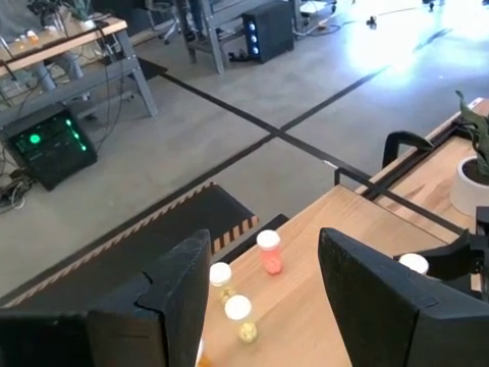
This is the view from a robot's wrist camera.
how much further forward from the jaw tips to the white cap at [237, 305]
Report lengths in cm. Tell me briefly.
18.1 centimetres in the pointing direction.
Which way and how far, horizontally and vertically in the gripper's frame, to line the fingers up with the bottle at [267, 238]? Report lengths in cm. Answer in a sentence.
It's 3.0 centimetres right and 13.9 centimetres down in the gripper's frame.
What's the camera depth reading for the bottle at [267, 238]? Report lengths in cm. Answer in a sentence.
The bottle at [267, 238] sits about 40.0 centimetres away.
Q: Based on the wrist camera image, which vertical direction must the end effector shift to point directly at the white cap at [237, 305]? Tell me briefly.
In the picture, down.
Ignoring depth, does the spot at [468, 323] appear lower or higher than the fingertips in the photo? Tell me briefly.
The spot at [468, 323] is lower in the photo.
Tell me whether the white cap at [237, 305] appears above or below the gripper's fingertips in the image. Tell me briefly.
The white cap at [237, 305] appears below the gripper's fingertips in the image.
